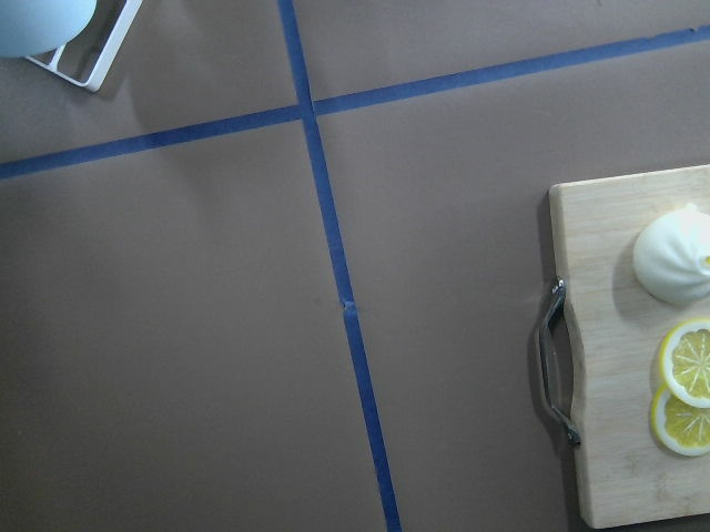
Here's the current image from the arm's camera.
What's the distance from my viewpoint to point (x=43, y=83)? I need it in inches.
It's roughly 13.4 in from the lens.
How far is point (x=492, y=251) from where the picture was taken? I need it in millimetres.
I'd say 344 mm.
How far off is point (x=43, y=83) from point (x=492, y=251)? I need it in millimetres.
Looks like 317 mm.
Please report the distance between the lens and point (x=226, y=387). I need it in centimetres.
That's 35.8 cm.
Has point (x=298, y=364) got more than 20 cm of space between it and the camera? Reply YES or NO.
YES
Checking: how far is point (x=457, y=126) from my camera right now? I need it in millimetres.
That's 336 mm.
